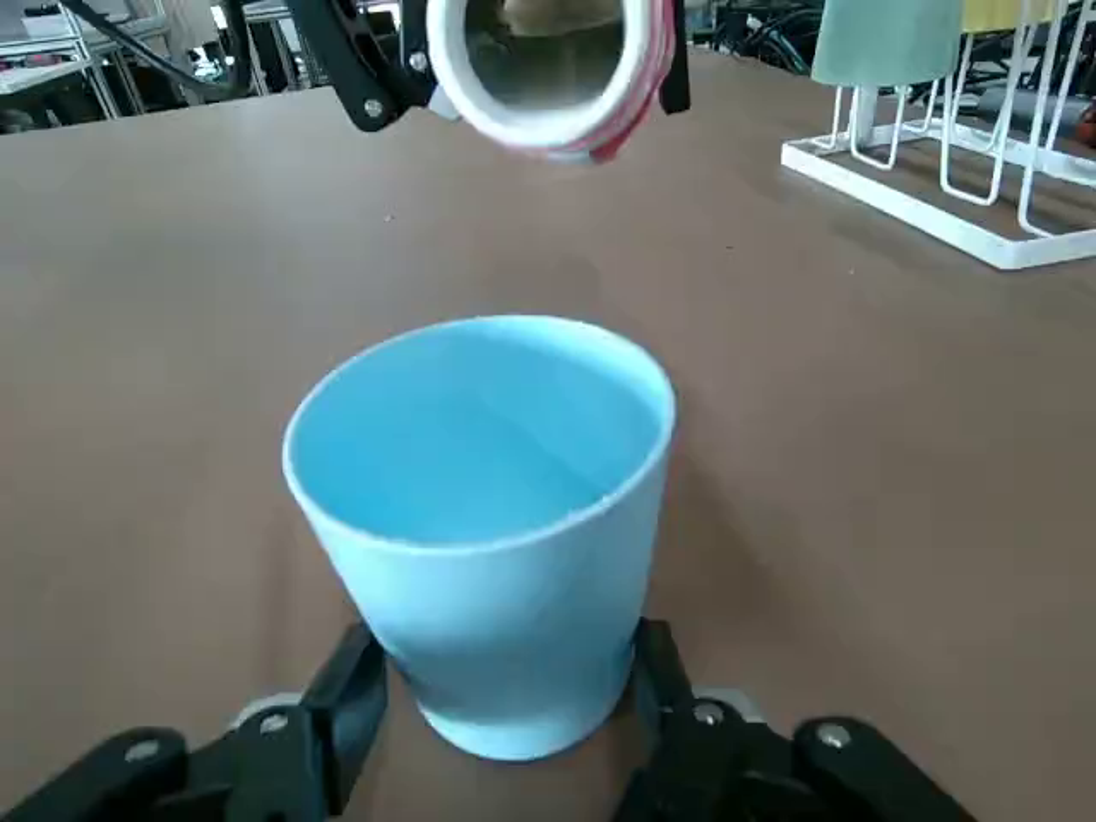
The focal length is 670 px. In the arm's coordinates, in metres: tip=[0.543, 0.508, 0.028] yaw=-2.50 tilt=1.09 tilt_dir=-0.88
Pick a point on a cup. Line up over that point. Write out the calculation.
Cup: pixel (490, 516)
Where the gripper would land: (525, 704)
Gap right in the picture ≈ -0.007 m
Gap up in the picture ≈ 0.035 m
Picture right, in the arm's axes = (cos(yaw), sin(yaw)) = (cos(-2.50), sin(-2.50)) = (-0.801, -0.598)
Picture up, in the arm's axes = (-sin(yaw), cos(yaw)) = (0.598, -0.801)
Move = gap right × picture right + gap up × picture up = -0.007 × (-0.801, -0.598) + 0.035 × (0.598, -0.801) = (0.027, -0.024) m
Goal = tip + move = (0.543, 0.508) + (0.027, -0.024) = (0.570, 0.484) m
Distance to move = √(0.027² + (-0.024)²) = 0.036 m
Lined up before moving (within 0.02 m)? 0.036 ≥ 0.02, so no
